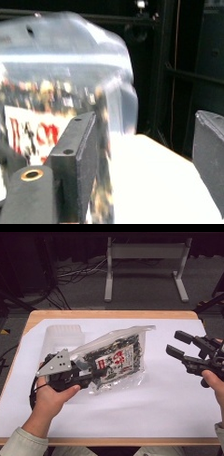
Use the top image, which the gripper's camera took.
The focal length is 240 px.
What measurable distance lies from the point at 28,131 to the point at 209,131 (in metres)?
0.177

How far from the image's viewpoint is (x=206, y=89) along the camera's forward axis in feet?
5.420

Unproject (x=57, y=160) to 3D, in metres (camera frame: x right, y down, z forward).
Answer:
(-0.015, 0.014, 0.070)

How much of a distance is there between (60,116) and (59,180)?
5.16 inches

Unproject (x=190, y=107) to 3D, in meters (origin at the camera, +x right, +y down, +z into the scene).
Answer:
(0.571, -0.032, 1.719)

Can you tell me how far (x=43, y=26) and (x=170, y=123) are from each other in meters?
1.599

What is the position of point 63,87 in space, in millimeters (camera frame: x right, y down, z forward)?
(-38, -19, 191)

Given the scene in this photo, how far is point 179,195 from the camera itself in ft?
1.676

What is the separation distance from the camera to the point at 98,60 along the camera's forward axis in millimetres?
174

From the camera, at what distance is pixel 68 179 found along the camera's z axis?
7.0 cm

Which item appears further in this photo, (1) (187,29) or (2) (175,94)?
(2) (175,94)

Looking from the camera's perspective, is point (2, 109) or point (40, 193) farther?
point (2, 109)

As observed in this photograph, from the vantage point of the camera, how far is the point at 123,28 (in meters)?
1.456

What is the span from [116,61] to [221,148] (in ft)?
0.358

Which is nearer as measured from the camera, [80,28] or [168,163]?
[80,28]

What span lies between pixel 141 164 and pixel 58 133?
0.459 meters

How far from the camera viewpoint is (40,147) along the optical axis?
21.9cm

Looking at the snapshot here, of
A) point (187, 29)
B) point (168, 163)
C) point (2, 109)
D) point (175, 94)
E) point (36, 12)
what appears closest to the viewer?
point (2, 109)

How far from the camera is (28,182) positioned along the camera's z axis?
0.063 metres

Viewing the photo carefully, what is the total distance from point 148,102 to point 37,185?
1.702 meters

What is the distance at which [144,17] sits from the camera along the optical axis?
1.493 metres

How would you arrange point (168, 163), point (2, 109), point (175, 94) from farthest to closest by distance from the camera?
1. point (175, 94)
2. point (168, 163)
3. point (2, 109)

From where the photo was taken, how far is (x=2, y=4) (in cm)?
110.0
